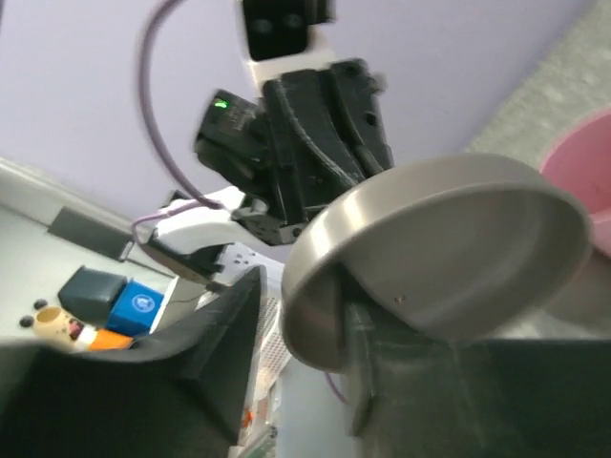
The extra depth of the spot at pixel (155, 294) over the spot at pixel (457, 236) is 263 cm.
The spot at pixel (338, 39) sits 68 cm from the camera.
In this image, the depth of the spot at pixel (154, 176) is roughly 82 cm.
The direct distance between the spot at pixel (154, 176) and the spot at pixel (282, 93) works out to 69 cm.
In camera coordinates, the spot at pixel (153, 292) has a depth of 277 cm.
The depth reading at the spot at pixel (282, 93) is 21 cm.
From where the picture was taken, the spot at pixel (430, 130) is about 77 cm away.
